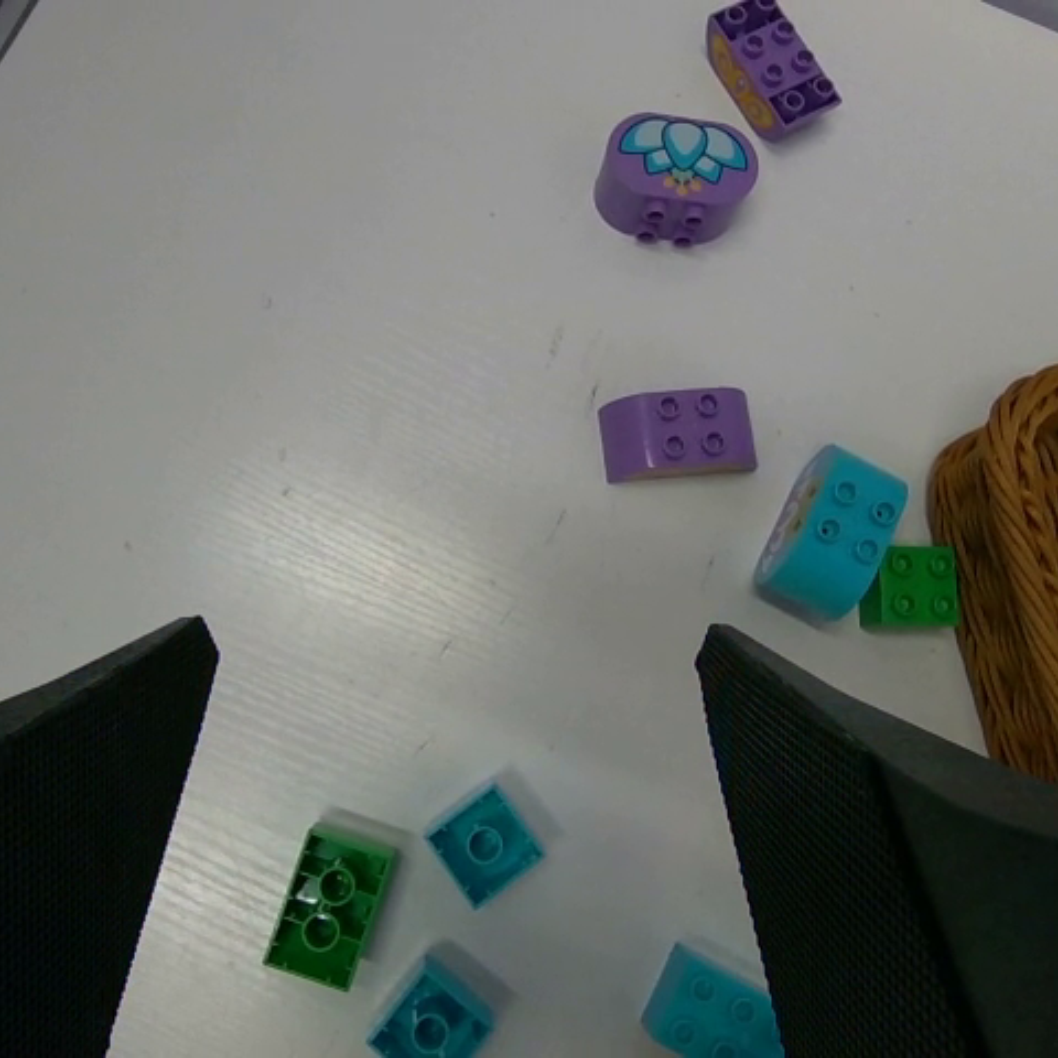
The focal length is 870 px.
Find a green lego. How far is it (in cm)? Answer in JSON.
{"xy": [325, 904], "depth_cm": 30.3}
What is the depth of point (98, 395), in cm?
34.8
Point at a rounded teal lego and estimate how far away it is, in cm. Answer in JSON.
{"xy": [832, 530], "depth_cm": 31.6}
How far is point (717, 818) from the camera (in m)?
0.329
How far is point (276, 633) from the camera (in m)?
0.334
